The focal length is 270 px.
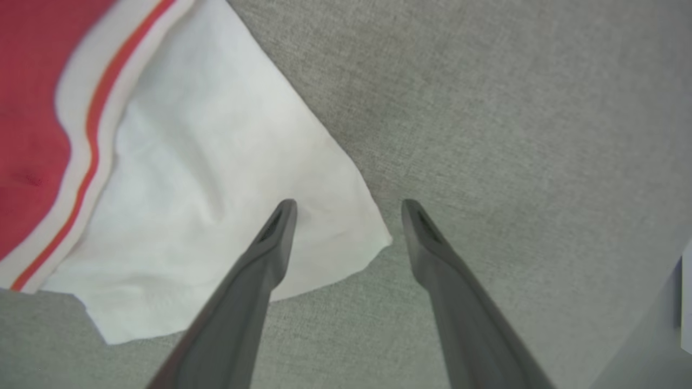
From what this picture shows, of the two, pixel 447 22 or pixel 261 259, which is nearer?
pixel 261 259

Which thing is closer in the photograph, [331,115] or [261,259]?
[261,259]

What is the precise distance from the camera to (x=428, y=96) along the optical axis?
11.8cm

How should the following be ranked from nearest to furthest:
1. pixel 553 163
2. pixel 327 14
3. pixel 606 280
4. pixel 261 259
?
pixel 261 259 → pixel 327 14 → pixel 553 163 → pixel 606 280

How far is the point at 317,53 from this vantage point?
0.107 m

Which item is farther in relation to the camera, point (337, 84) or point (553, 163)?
point (553, 163)

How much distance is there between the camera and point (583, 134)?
0.136m

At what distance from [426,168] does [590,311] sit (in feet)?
0.535

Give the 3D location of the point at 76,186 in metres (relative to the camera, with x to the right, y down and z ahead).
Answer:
(-0.109, -0.002, 0.102)

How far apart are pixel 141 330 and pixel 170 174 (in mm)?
84

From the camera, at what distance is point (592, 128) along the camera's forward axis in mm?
136

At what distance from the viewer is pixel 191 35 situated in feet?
0.324

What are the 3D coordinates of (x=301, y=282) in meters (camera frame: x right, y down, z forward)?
(-0.021, 0.045, 0.130)

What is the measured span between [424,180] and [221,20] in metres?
0.108

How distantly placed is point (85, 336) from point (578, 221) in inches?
10.94

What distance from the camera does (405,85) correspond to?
11.5 cm

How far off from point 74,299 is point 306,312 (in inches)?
4.46

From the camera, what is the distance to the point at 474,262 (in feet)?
0.472

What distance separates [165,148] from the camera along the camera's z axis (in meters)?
0.104

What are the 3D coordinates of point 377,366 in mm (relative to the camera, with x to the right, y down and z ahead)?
(19, 103, 152)

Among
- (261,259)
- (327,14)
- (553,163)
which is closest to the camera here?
(261,259)

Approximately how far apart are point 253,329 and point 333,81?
0.310 feet

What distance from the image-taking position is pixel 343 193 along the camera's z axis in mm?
120
